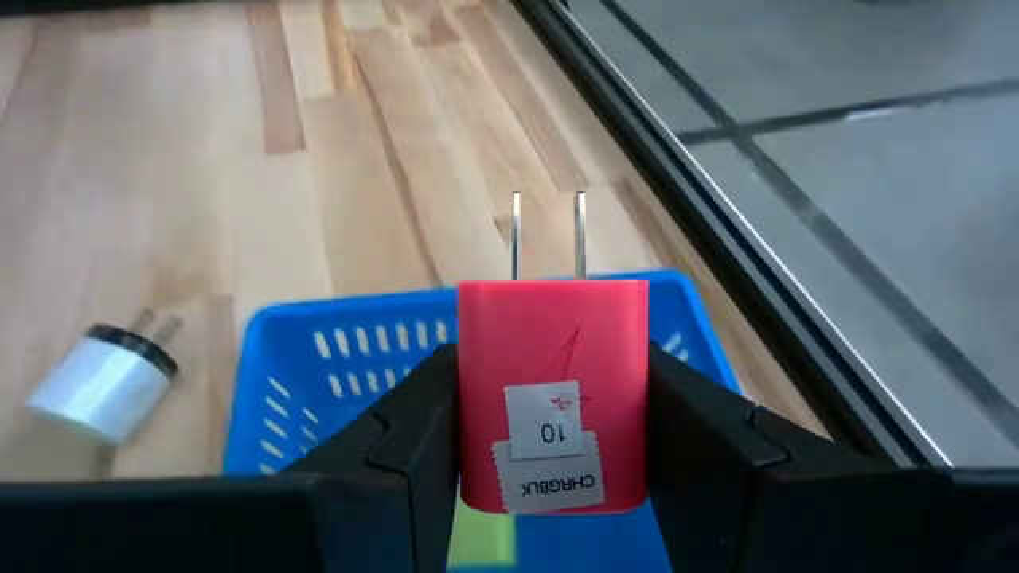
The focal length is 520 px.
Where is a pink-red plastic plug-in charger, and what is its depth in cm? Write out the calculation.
Pixel: (554, 390)
Opposite edges: (459, 352), (647, 352)
Span in the image = 647 − 459 = 188 px
Actual span ≈ 3.1 cm
Distance = focal length × actual span / span in the image = 520 × 3.1 / 188 = 8.6 cm
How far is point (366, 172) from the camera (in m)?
0.30
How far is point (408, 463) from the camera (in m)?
0.06
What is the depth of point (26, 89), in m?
0.32
